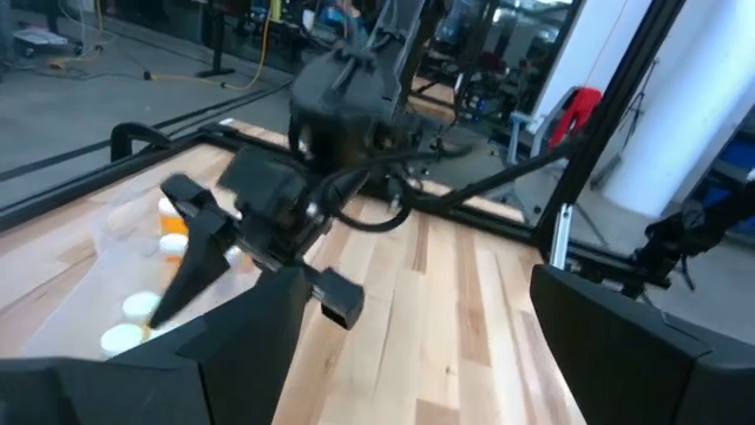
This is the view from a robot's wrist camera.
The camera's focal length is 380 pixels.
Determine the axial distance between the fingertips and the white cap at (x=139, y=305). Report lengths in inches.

The axial distance from the jaws to the white cap at (x=139, y=305) is 6.7in.

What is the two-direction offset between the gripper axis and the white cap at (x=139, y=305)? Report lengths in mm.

To center the white cap at (x=139, y=305) on the tool axis, the gripper moves 210mm to the left and 120mm down.

